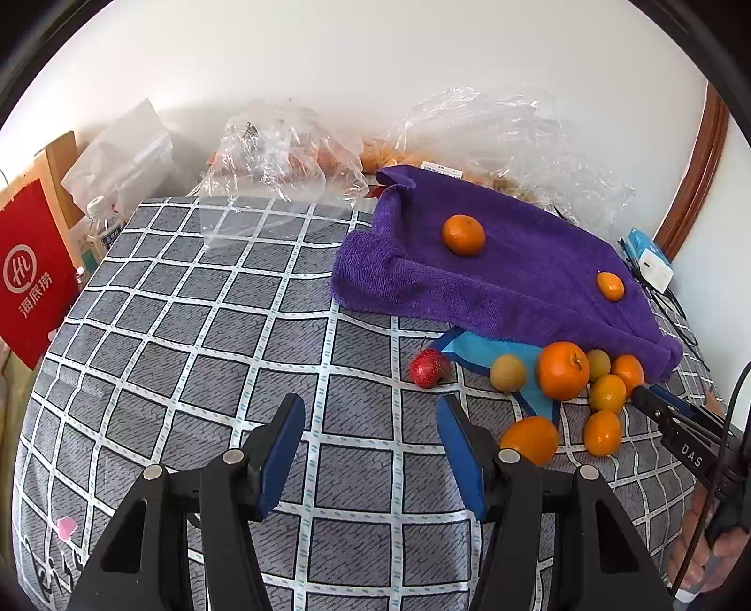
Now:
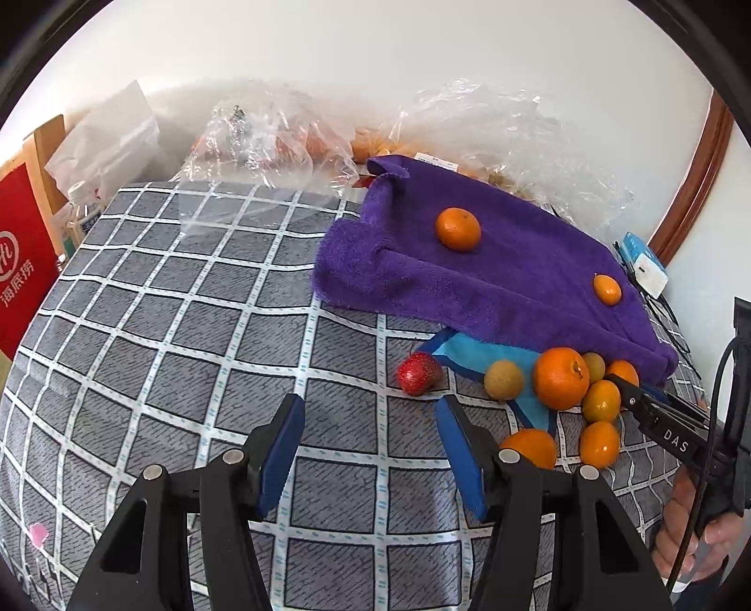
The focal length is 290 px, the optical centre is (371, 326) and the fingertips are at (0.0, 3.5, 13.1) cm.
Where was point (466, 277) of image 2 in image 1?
[471, 279]
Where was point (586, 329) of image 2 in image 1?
[587, 324]
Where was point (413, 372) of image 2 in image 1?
[424, 367]
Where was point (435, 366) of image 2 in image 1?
[444, 361]
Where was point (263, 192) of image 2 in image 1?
[279, 205]
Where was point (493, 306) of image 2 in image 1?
[498, 306]
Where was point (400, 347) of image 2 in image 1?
[412, 345]
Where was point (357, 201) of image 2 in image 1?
[369, 212]
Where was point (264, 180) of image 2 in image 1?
[280, 194]
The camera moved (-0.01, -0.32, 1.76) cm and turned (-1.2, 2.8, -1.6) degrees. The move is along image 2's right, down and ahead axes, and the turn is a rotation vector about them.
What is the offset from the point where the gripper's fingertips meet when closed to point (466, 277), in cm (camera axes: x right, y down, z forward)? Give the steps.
Match in image 1: (471, 279)
Lens distortion: small
Without the rotation = (471, 279) rotated by (1.2, -2.8, 1.6) degrees = (457, 276)
Shift in x = 457 - 466 = -9 px, too small to triangulate
Estimated depth ≈ 16.4 cm
Right of the camera ≈ 5.6 cm
Down from the camera ≈ -3.0 cm
From the fingertips = (right, down, depth) - fingertips = (5.6, -3.0, 16.4) - (0.0, 3.5, 13.1) = (5.6, -6.5, 3.3) cm
Would closing now pinch that exact spot? no
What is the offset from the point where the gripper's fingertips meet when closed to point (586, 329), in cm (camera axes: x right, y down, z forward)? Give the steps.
Match in image 1: (587, 324)
Lens distortion: significant, but it mostly cancels in the depth
Without the rotation = (587, 324) rotated by (1.2, -2.8, 1.6) degrees = (566, 324)
Shift in x = 566 - 586 = -20 px
Pixels from centre = 566 - 371 = 195 px
Depth = (focal length · move right - pixels from centre · move ahead) / shift = (290 · (-0.01) - 195 · 1.76) / (-20) = (-2.9 - 343.2) / (-20) = -346.1 / (-20) = 17.3 cm
Right of the camera ≈ 16.1 cm
Down from the camera ≈ 0.2 cm
From the fingertips = (right, down, depth) - fingertips = (16.1, 0.2, 17.3) - (0.0, 3.5, 13.1) = (16.1, -3.3, 4.2) cm
Would closing now pinch that exact spot? no
